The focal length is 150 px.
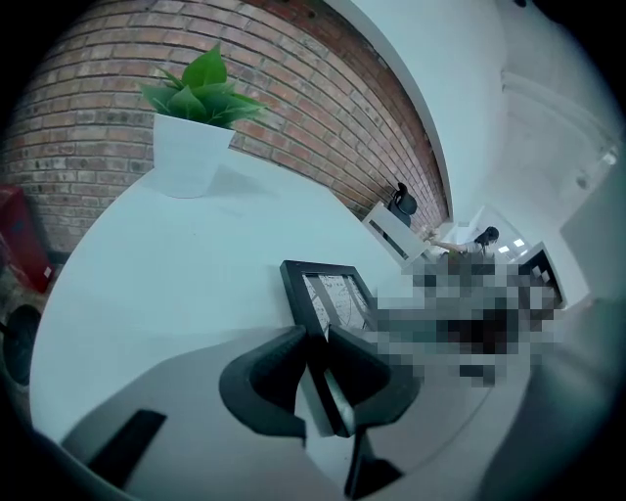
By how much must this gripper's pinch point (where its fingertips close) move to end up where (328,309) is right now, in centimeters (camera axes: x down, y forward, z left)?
(0.0, 2.4, -0.4)

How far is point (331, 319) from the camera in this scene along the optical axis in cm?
13.0

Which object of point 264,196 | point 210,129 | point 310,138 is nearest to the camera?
point 210,129

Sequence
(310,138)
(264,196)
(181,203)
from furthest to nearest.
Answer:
(310,138)
(264,196)
(181,203)

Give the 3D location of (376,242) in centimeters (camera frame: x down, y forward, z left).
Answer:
(-3.4, 45.9, -19.6)

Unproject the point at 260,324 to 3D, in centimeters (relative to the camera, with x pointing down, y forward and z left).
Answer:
(5.9, 11.1, 4.5)

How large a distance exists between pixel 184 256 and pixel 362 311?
187 millimetres

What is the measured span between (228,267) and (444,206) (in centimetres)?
256.4

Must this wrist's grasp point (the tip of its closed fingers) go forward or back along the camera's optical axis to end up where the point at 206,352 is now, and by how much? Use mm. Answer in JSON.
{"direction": "back", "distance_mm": 31}

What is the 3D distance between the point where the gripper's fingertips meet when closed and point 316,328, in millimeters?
13

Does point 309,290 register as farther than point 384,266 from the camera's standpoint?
No

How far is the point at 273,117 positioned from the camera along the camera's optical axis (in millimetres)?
434

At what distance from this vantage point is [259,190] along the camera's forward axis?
29.8 cm

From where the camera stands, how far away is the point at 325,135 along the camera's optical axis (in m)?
0.561

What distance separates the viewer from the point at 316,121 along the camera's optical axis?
1.650ft

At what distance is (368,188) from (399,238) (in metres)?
0.415

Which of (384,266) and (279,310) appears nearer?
(279,310)

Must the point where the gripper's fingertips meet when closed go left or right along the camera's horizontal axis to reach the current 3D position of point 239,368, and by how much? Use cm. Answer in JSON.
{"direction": "left", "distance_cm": 4.1}

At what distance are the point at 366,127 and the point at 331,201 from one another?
47.1 cm

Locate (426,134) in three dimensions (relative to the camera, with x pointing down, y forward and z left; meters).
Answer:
(-0.799, 0.696, -0.751)

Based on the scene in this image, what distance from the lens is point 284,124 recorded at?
0.469 metres

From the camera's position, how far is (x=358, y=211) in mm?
1028

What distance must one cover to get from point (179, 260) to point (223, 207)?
0.113m

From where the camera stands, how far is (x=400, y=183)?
0.865 meters

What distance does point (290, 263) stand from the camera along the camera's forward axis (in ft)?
0.489

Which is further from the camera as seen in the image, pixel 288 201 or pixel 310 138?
pixel 310 138

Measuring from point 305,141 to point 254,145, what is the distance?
0.707 feet
